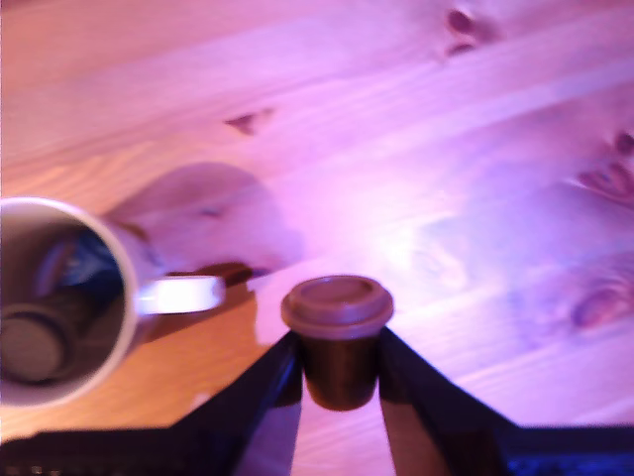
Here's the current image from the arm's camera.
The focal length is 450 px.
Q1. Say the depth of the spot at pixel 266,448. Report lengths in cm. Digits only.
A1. 8.5

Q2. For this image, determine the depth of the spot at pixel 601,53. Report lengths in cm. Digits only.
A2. 28.3

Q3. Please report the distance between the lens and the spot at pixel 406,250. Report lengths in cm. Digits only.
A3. 26.8

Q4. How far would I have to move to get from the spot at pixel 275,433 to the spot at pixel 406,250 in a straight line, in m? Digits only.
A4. 0.190

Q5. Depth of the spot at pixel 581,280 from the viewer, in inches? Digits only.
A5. 10.9

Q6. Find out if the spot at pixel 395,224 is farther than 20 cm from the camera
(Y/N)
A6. Y

